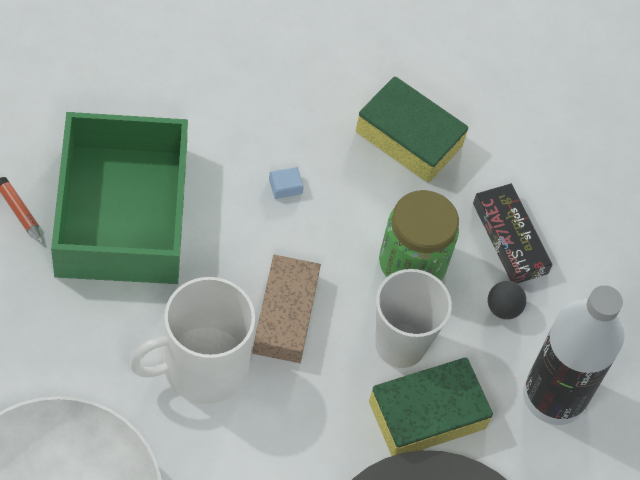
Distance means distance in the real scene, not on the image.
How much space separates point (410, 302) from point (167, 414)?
266mm

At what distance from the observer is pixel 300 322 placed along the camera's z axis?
1.587 m

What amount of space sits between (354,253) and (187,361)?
256mm

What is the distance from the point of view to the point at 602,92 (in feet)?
5.898

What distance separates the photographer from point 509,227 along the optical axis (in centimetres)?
167.1

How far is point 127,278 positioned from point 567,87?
0.550 meters

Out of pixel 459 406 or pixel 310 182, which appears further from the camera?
pixel 310 182

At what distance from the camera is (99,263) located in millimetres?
1591

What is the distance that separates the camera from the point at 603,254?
5.552 feet

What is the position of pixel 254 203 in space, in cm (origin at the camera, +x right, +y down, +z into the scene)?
(-6.9, -3.9, 168.3)

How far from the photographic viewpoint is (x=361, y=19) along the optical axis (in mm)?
1817

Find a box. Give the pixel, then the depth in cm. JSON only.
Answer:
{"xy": [512, 233], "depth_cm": 166.8}

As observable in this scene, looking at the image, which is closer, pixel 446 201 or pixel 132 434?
pixel 132 434

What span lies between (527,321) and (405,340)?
175mm

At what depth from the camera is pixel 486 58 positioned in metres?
1.806

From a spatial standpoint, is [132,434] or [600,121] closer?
[132,434]

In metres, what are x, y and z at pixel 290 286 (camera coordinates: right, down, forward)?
(-0.030, 0.047, 1.606)

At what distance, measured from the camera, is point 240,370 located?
1533 mm

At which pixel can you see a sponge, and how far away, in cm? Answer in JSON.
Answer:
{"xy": [430, 407], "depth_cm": 154.7}
